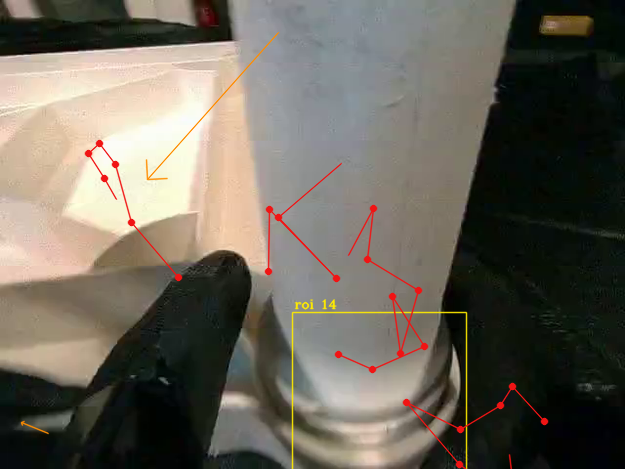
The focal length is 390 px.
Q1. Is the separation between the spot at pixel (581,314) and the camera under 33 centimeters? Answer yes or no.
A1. yes

